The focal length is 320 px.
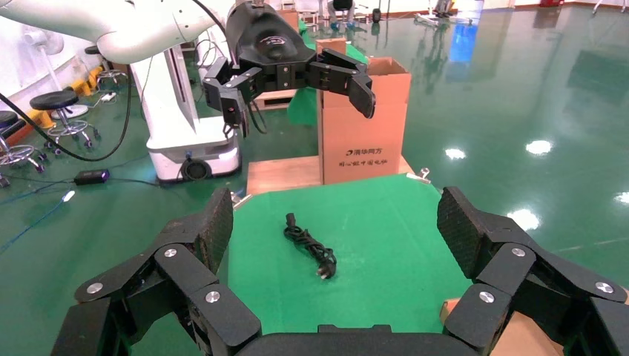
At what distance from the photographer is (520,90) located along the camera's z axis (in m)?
3.370

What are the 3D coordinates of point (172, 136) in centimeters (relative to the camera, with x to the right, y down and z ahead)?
(-96.3, -29.9, 215.6)

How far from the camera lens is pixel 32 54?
3387mm

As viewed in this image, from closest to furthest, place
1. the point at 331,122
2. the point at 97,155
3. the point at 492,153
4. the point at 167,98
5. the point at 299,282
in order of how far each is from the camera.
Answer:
the point at 299,282
the point at 331,122
the point at 167,98
the point at 492,153
the point at 97,155

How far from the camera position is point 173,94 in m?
2.017

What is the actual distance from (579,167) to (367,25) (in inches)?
196.34

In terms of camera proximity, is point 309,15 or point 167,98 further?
point 309,15

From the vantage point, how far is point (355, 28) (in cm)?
599.4

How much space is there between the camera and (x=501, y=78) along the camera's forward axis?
12.036 feet

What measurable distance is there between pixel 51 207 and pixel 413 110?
9.973ft

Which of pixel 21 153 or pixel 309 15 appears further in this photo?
pixel 309 15

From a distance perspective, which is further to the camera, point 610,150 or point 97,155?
point 97,155

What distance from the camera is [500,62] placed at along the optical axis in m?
4.166

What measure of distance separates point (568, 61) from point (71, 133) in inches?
227.68

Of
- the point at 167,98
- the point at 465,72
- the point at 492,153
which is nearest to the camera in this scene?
the point at 167,98

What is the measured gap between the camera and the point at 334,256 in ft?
2.443

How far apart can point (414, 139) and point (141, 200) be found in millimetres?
2119

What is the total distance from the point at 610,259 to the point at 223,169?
228.2cm

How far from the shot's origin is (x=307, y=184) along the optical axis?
2123 millimetres

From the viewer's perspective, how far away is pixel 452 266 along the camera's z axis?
699 millimetres

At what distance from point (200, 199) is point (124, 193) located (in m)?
0.600

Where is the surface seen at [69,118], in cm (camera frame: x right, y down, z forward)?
(-273.0, -69.9, 353.9)

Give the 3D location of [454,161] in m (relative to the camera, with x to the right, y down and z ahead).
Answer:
(1.000, -0.147, 2.340)
